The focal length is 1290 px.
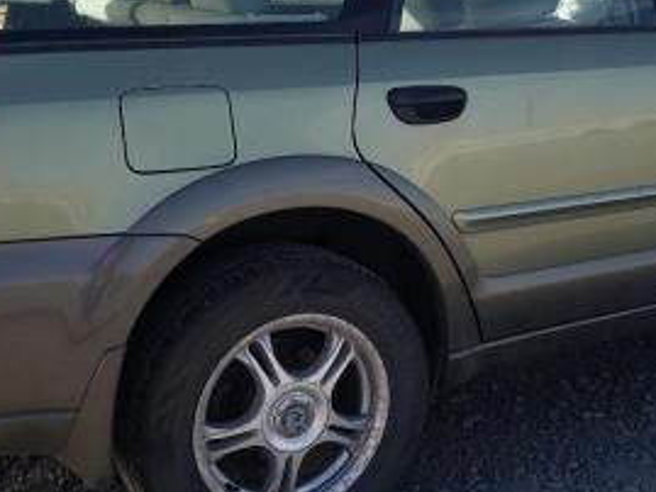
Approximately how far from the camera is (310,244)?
3134 millimetres

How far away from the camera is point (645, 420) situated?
3.81 metres

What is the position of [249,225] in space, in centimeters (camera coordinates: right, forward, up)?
(-18, 294, 5)

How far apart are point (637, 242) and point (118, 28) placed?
5.01 feet

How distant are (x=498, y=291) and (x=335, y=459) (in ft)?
1.94

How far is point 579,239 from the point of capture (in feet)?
11.0

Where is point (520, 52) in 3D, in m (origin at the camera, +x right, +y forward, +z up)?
(0.49, 3.24, 0.49)

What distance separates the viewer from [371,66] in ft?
9.91

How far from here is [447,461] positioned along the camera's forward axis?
362 centimetres

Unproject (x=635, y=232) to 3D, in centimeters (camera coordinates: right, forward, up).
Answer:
(83, 346, 4)

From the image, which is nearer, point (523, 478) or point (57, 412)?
point (57, 412)

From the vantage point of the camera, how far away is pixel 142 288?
277 cm

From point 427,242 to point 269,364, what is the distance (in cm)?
48

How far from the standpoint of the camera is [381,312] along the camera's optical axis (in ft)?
10.1

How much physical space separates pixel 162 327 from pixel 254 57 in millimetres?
637

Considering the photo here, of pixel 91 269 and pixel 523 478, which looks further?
pixel 523 478

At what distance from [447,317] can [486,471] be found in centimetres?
56

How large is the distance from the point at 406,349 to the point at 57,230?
36.5 inches

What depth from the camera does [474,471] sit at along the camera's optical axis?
3.56 metres

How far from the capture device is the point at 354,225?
310 cm
